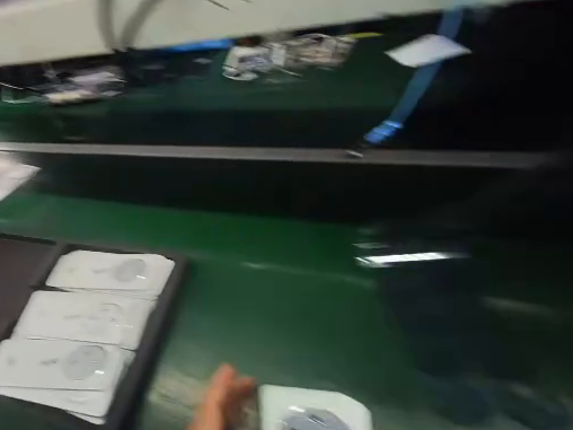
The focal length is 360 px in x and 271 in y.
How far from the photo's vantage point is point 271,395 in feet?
1.147

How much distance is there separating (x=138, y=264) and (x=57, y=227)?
0.678 feet

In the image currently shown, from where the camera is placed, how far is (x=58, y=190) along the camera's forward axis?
661 mm

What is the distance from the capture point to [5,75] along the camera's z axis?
35.61 inches

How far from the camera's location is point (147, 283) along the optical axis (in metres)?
0.470

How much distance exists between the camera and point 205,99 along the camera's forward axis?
1.092 meters

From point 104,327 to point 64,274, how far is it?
0.442ft

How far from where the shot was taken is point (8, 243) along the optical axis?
510 mm

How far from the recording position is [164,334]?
435 millimetres

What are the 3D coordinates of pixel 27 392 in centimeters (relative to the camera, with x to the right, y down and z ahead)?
(-28.4, 28.1, 35.0)

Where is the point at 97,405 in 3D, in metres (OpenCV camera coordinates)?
(-0.192, 0.277, 0.356)

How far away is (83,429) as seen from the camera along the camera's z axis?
1.136ft

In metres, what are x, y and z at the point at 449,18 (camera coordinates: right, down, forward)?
(0.354, -0.620, 1.076)

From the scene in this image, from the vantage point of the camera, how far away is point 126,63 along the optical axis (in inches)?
39.08
